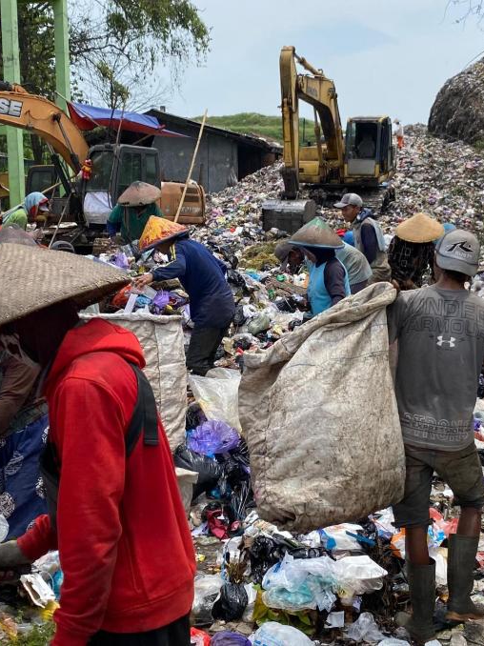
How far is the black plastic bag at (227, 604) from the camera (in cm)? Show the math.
Endpoints: (229, 581), (229, 622)
True span: about 17.8 cm
Apparent span = 622 - 581 = 41 px
Focal length: about 880 px
Distance = focal length * true span / apparent span = 880 * 17.8 / 41 = 382.0 cm
